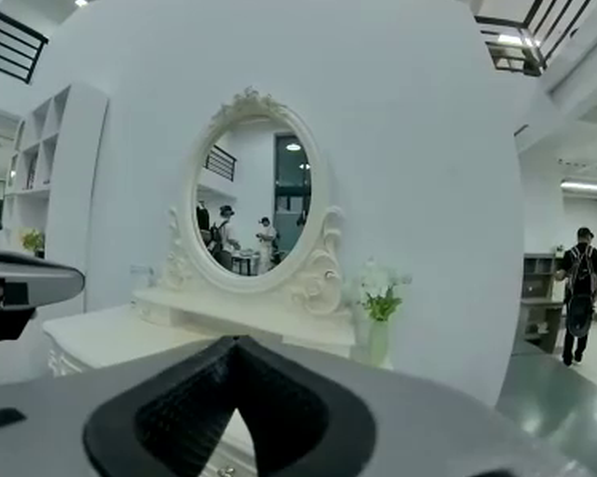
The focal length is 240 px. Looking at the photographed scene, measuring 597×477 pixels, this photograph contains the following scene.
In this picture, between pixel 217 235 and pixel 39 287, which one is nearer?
pixel 39 287

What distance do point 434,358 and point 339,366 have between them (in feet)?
2.479

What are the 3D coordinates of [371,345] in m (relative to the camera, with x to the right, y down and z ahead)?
(0.197, 0.278, 0.620)

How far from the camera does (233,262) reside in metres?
0.796

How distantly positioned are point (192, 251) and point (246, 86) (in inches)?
24.58

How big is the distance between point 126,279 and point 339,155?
1016mm

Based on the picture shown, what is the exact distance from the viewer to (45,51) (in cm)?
137.7

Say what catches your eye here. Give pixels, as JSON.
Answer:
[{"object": "small knob", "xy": [224, 473]}]

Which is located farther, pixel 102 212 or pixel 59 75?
pixel 59 75

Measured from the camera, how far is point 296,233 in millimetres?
754

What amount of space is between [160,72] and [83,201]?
81.6cm

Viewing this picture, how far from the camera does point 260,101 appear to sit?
0.718 m

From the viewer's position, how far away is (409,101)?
0.689 m

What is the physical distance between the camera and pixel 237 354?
0.323 feet

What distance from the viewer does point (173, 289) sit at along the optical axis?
2.606 feet

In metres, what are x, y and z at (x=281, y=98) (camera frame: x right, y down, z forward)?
(-0.040, -0.492, 0.764)

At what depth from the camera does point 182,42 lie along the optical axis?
0.877 m

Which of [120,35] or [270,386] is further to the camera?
[120,35]
